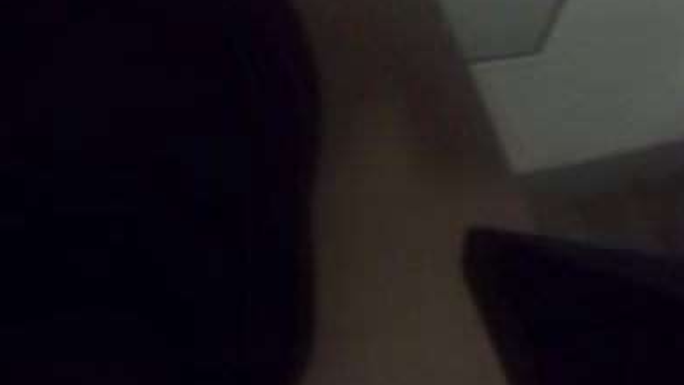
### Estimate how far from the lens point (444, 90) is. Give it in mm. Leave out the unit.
192

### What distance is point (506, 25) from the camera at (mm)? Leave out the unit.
653

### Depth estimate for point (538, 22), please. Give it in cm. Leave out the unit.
65.8

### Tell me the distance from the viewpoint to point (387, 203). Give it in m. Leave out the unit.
0.172

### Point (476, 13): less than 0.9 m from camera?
Yes.

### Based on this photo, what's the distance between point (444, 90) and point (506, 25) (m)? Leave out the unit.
0.509

